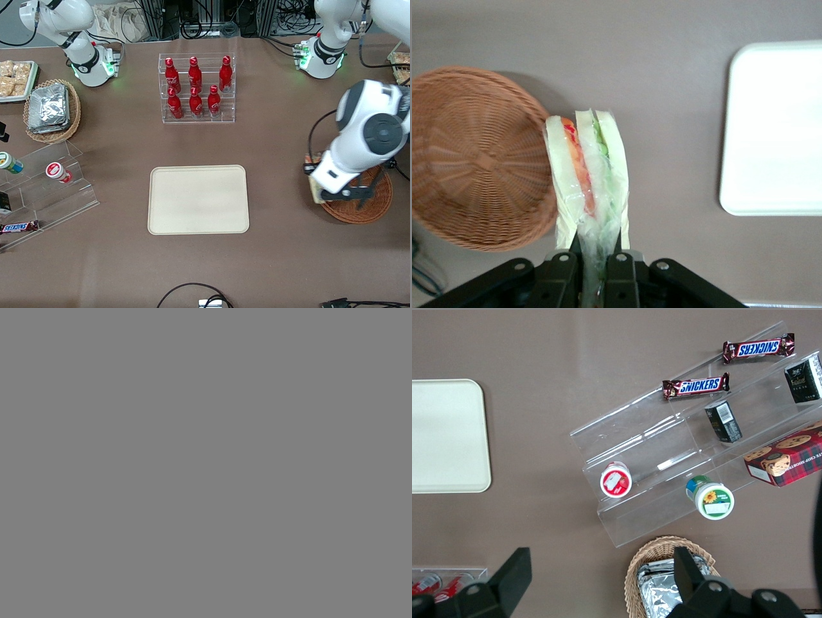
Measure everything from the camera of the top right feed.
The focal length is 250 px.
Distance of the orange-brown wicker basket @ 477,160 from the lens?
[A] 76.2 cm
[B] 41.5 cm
B
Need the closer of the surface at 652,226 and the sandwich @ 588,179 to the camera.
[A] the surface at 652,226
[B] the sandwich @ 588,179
B
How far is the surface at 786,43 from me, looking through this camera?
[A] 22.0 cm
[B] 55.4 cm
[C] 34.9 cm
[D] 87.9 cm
C
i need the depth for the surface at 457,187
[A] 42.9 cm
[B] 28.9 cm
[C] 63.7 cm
A
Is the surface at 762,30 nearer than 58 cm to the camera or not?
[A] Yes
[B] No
A
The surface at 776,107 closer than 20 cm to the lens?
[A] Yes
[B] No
B
